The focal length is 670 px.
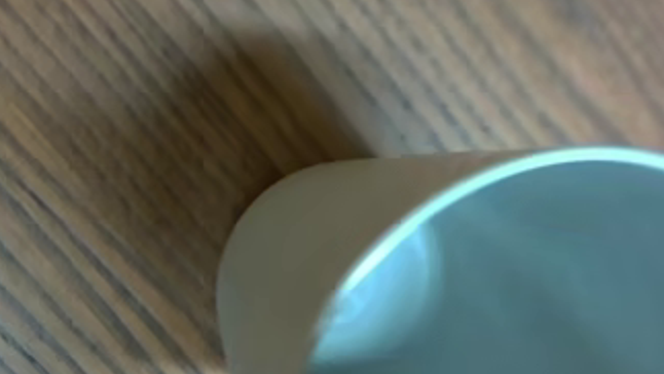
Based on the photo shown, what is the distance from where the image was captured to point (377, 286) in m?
0.166

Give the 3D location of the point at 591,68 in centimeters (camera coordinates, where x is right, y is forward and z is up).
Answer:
(6.3, 18.1, 2.9)

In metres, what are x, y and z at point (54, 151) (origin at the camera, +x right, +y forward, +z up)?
(-0.061, 0.139, 0.008)

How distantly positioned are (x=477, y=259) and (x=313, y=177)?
4.3cm

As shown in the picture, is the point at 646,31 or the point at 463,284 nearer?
the point at 463,284

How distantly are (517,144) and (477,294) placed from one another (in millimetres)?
43

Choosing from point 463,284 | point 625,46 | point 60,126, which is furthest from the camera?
point 625,46

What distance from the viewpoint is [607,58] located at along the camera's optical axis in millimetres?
182

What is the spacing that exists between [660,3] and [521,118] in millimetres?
46

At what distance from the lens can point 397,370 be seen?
0.535 ft

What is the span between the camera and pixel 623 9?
0.182 metres

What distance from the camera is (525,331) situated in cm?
14.0

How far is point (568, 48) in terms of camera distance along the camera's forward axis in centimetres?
17.8

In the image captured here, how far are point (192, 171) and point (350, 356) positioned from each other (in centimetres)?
6.0

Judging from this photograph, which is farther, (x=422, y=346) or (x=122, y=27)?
(x=422, y=346)

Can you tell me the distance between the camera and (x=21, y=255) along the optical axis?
0.139 meters

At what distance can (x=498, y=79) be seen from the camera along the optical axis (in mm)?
173

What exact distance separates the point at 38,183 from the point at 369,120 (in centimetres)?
7.8

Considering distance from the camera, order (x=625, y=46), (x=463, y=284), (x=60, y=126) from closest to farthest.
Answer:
(x=60, y=126), (x=463, y=284), (x=625, y=46)

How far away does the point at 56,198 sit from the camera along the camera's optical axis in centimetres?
14.0

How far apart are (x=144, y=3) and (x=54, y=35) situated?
2.1cm

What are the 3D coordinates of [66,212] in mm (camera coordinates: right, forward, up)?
(-59, 142, -6)

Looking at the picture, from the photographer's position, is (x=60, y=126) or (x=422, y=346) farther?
(x=422, y=346)
